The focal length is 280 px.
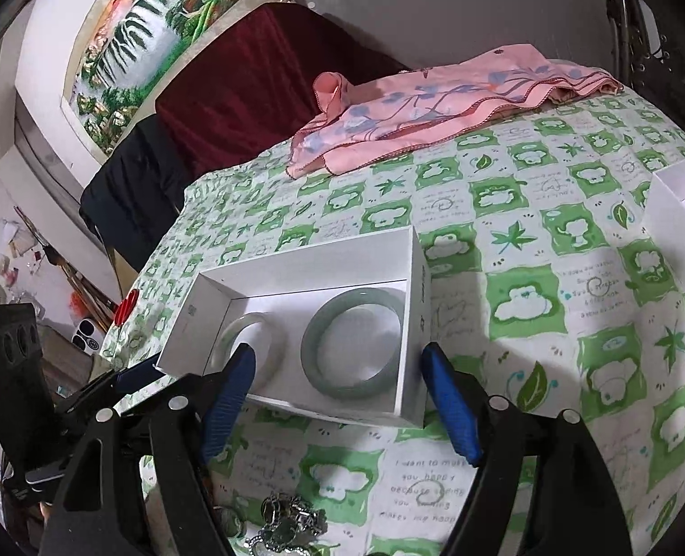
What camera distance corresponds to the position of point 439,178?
222mm

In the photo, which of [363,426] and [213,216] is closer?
[363,426]

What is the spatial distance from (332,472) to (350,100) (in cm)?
53.9

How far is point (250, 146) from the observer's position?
0.54 metres

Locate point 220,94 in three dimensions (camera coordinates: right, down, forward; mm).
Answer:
(-254, -388, 444)

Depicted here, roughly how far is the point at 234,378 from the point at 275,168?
384 mm

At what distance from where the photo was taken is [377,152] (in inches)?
10.97

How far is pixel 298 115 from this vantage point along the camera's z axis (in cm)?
45.2

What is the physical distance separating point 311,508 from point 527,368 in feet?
0.43

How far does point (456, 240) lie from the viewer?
0.17 metres

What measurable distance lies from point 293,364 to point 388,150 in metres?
0.23

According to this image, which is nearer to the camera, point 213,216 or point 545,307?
point 545,307

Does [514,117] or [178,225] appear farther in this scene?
[178,225]

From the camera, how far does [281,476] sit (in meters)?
0.13

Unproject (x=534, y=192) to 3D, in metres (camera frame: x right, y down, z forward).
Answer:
(0.145, -0.064, 0.164)

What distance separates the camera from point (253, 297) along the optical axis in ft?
0.74

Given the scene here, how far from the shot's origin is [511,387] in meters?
0.10

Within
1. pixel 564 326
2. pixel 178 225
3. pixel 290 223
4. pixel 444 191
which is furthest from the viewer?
pixel 178 225

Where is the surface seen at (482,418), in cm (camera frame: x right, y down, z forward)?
(4.2, 4.2, 6.7)

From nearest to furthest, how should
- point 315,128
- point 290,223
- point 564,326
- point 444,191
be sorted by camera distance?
point 564,326 < point 444,191 < point 290,223 < point 315,128

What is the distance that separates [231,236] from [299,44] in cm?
36.7

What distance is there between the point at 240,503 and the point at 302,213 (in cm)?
26.8

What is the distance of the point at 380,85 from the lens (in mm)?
478
